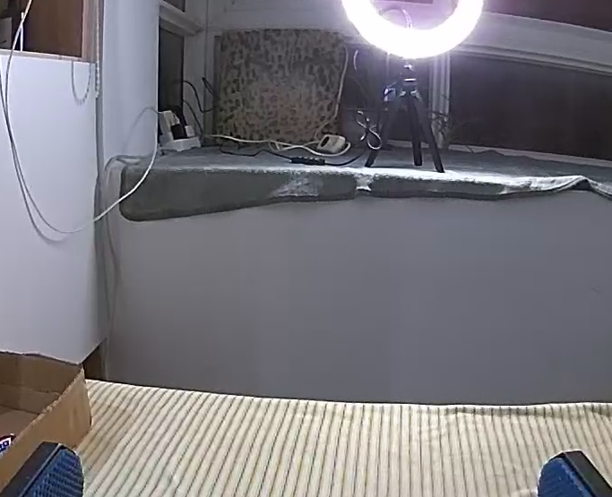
Q1. At what distance from the camera does the surface at column 26, row 306 appear? Answer in meters. A rough figure will do.
A1. 0.72 metres

Q2. how far is the surface at column 116, row 111 from the surface at column 235, row 72 in real life
Answer in meters. A rough figure will do.
A2. 0.63 metres

Q3. Does the surface at column 484, row 455 lie farther from the camera than the surface at column 235, row 72?
A3. no

Q4. How far does the camera sit from the surface at column 388, row 466? Answer in meters. A rough figure will do.
A4. 0.44 metres

Q5. Say the depth of the surface at column 446, row 442. Answer in meters. A rough figure will do.
A5. 0.47 metres

Q6. Less than 0.6 metres between the lens and the surface at column 116, row 111?
A6. no

Q7. I'd like the distance from the camera to the surface at column 107, row 352. Answer in meters. A rough figure will do.
A7. 1.01 metres

